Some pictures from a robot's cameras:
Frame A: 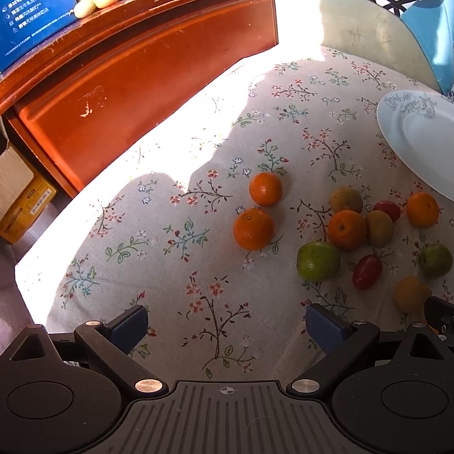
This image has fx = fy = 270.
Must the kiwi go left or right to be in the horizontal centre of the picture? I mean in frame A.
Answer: Left
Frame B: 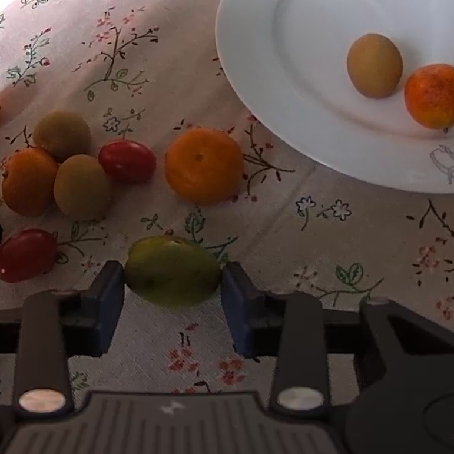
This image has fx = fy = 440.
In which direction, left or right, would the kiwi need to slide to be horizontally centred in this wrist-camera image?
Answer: Right
